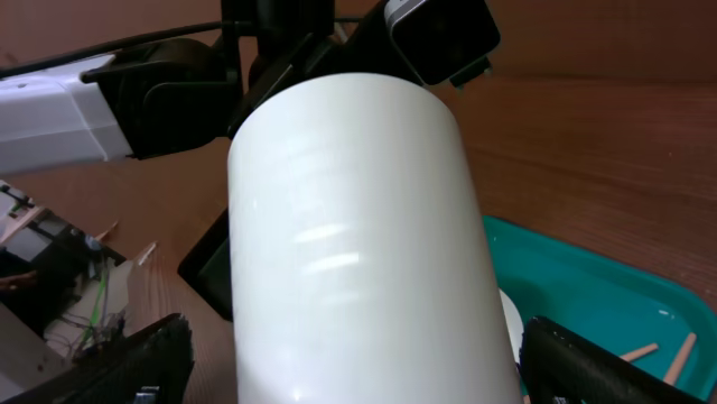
> Would telling the robot to swing its gripper rightward in the camera frame send it toward it or away from it, with respect to the thin wooden stick at pixel (x=683, y=354)?
Toward it.
> If you push the thin wooden stick at pixel (x=683, y=354) sideways from its right side, as seen from the camera, does it move toward the gripper or away from the gripper?
Toward the gripper.
